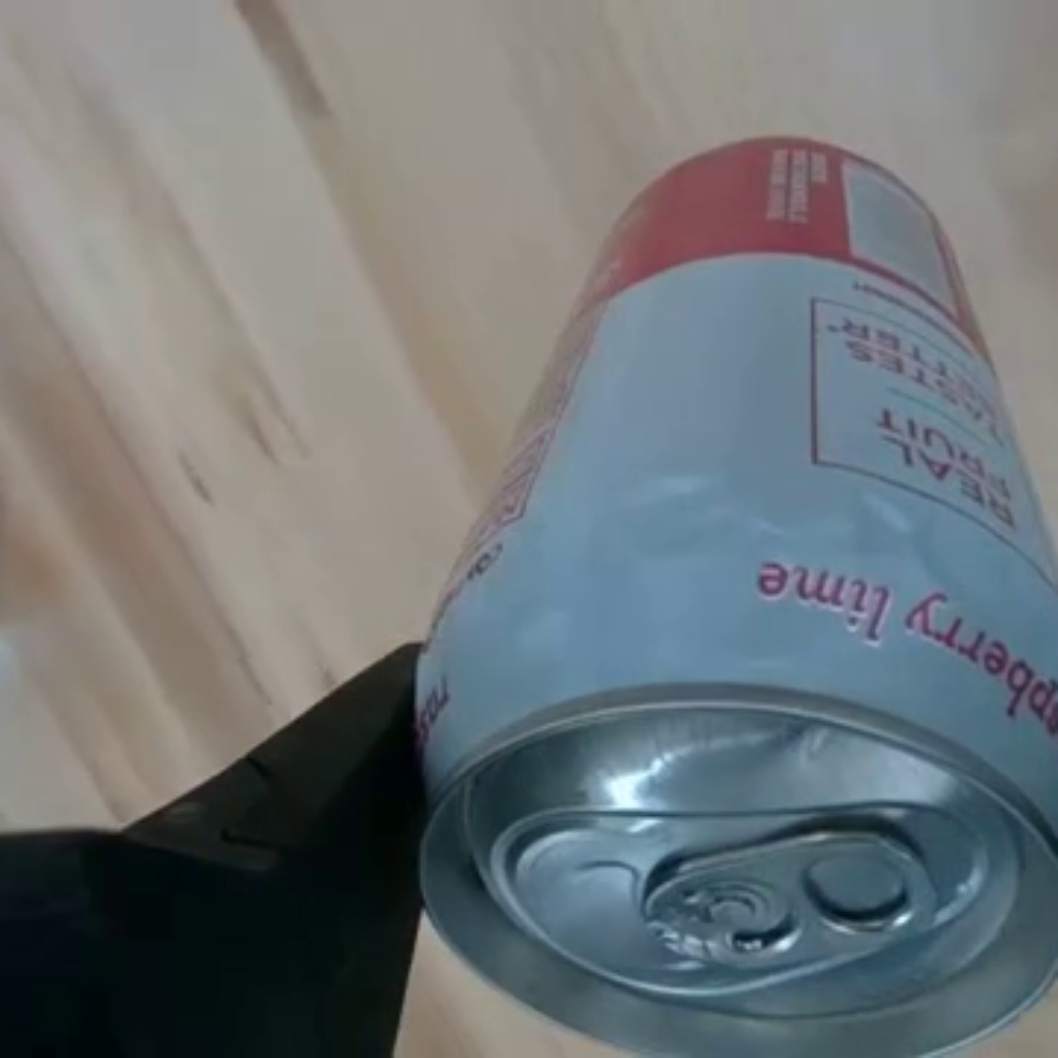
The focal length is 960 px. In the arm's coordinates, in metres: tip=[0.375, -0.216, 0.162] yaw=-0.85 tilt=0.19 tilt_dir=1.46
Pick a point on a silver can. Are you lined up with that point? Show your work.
Silver can: at (756, 709)
Spot straight below the gripper: (749, 695)
Error right in the picture ≈ 0.001 m
Error up in the picture ≈ 0.015 m
Picture right, in the arm's axes = (cos(yaw), sin(yaw)) = (cos(-0.85), sin(-0.85)) = (0.660, -0.751)
Picture up, in the arm's axes = (-sin(yaw), cos(yaw)) = (0.751, 0.660)
Move = error right × picture right + error up × picture up = 0.001 × (0.660, -0.751) + 0.015 × (0.751, 0.660) = (0.012, 0.009) m
Target = tip + move = (0.375, -0.216) + (0.012, 0.009) = (0.387, -0.207) m
Length of the move = √(0.012² + 0.009²) = 0.015 m
Lined up (within 0.02 m)? 0.015 < 0.02, so yes
